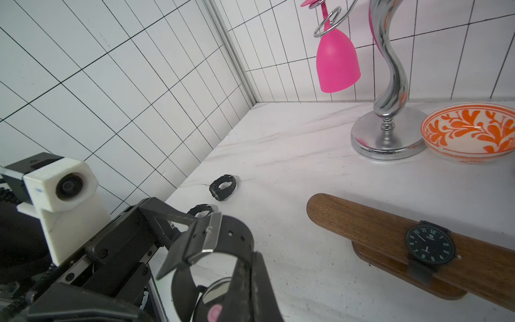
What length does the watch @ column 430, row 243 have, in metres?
about 0.066 metres

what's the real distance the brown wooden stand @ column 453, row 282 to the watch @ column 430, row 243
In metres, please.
about 0.035 metres

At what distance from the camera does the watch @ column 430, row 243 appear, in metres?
about 0.200 metres

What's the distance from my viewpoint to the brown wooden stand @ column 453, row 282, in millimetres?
about 184 millimetres

